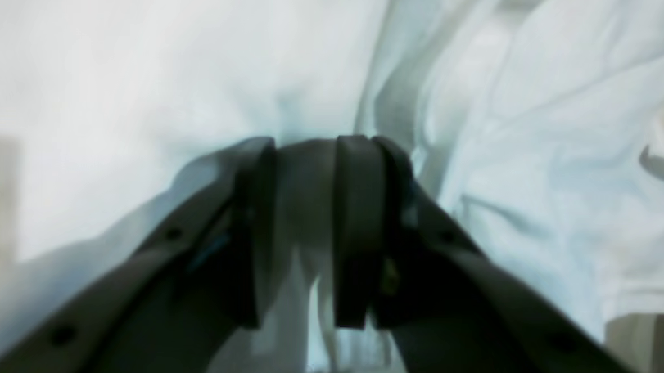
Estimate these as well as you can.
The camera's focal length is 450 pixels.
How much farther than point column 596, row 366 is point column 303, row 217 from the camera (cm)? 6.1 centimeters
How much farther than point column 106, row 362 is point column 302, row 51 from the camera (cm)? 6.3 centimeters
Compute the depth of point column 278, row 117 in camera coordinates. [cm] 12.0 centimeters
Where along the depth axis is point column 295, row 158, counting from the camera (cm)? 11.9 centimeters
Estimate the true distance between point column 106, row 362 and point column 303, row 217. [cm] 6.7 centimeters
